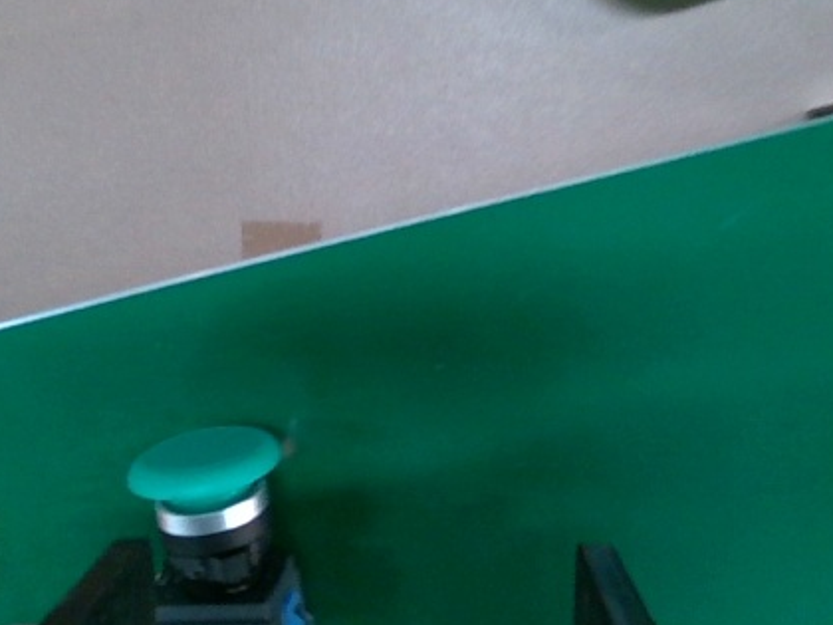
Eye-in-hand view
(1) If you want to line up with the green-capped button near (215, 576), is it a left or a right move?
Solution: left
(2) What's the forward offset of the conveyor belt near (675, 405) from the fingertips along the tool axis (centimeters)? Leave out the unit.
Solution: 4.3
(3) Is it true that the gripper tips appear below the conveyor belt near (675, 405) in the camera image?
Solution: yes
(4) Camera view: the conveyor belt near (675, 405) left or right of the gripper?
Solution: right
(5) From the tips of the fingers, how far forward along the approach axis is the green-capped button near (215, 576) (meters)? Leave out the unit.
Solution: 0.024
